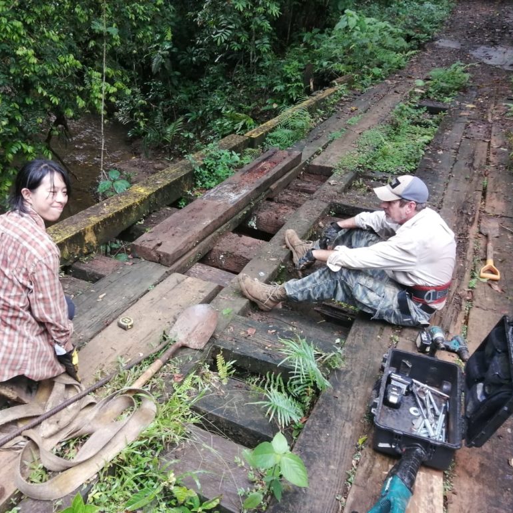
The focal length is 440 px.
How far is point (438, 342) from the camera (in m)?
2.969
